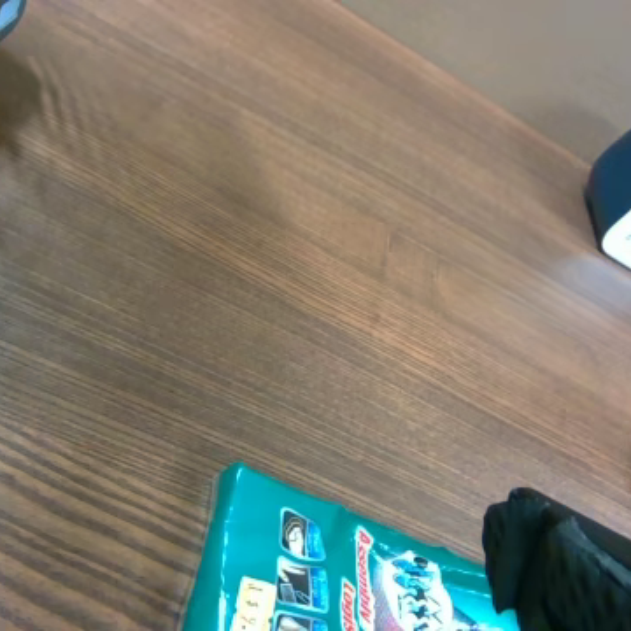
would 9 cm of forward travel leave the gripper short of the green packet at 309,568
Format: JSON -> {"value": false}
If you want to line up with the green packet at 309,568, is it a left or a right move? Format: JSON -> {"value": "right"}
